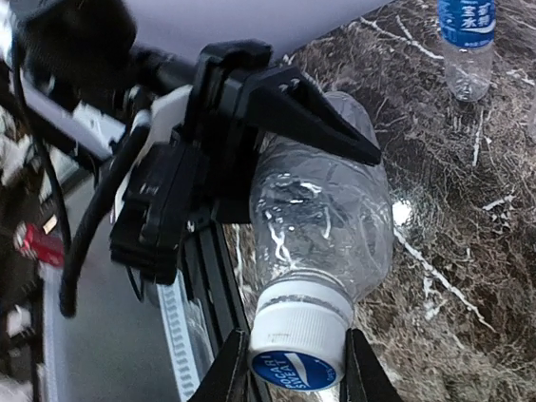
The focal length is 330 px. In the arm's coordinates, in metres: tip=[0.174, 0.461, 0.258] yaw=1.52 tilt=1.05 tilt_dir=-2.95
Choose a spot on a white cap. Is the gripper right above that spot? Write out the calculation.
White cap: pixel (302, 320)
Going straight down, the gripper lands at: (296, 344)
Error right in the picture ≈ 0.009 m
Error up in the picture ≈ 0.006 m
Picture right, in the arm's axes = (cos(yaw), sin(yaw)) = (cos(1.52), sin(1.52)) = (0.051, 0.999)
Picture up, in the arm's axes = (-sin(yaw), cos(yaw)) = (-0.999, 0.051)
Move = error right × picture right + error up × picture up = 0.009 × (0.051, 0.999) + 0.006 × (-0.999, 0.051) = (-0.006, 0.009) m
New position = tip + move = (0.174, 0.461) + (-0.006, 0.009) = (0.168, 0.470) m
Distance to move = √((-0.006)² + 0.009²) = 0.011 m
Lined up (within 0.02 m)? 0.011 < 0.02, so yes
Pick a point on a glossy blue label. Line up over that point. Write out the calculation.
Glossy blue label: pixel (468, 17)
Going straight down, the gripper lands at: (296, 344)
Error right in the picture ≈ 0.146 m
Error up in the picture ≈ 0.274 m
Picture right, in the arm's axes = (cos(yaw), sin(yaw)) = (cos(1.52), sin(1.52)) = (0.051, 0.999)
Picture up, in the arm's axes = (-sin(yaw), cos(yaw)) = (-0.999, 0.051)
Move = error right × picture right + error up × picture up = 0.146 × (0.051, 0.999) + 0.274 × (-0.999, 0.051) = (-0.266, 0.160) m
New position = tip + move = (0.174, 0.461) + (-0.266, 0.160) = (-0.092, 0.621) m
Distance to move = √((-0.266)² + 0.160²) = 0.310 m
Lined up before moving (within 0.02 m)? 0.310 ≥ 0.02, so no
